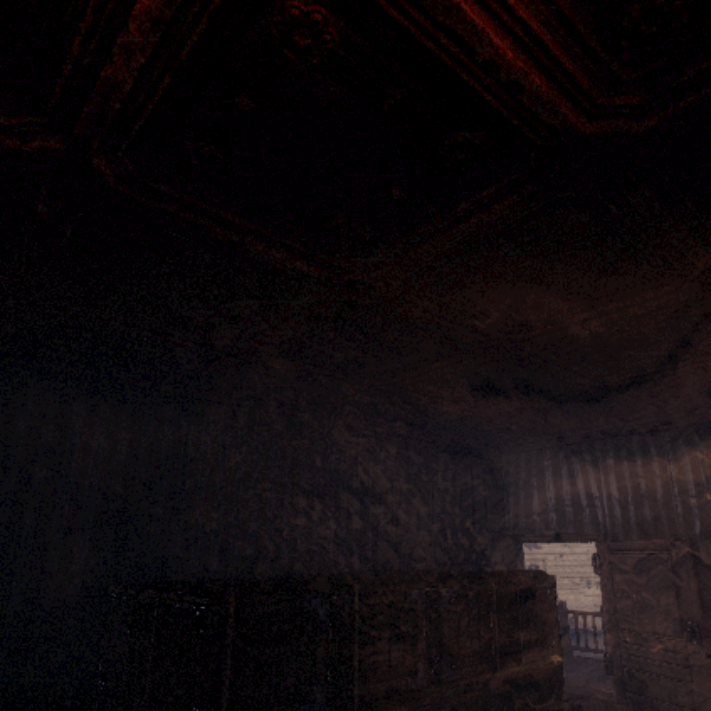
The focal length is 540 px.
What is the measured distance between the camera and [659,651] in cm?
661

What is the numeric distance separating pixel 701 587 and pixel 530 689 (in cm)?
317

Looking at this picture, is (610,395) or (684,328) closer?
(684,328)

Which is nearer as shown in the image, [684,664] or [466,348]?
[466,348]

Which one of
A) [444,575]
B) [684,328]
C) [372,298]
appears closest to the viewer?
[372,298]

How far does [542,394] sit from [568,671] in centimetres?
644

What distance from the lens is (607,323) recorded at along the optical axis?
180 inches

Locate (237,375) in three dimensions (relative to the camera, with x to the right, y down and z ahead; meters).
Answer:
(-1.29, 0.24, 6.12)

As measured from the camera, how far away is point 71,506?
17.3 ft

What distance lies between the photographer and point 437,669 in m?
4.64

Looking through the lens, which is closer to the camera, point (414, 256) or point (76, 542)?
point (414, 256)

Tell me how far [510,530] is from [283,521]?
4624mm

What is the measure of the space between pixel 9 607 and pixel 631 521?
7.68m

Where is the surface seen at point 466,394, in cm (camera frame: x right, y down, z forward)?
(142, 50, 668)

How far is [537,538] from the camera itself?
8.71 m

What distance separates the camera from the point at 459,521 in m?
8.58

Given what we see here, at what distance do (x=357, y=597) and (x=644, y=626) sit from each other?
507cm

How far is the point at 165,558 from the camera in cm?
564

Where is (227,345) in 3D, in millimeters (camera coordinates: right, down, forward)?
(-1197, -80, 5249)

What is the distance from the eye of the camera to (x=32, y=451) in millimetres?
5196

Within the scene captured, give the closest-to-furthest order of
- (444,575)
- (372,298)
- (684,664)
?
(372,298) < (444,575) < (684,664)

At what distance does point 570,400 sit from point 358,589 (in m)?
4.07

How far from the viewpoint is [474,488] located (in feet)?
29.6
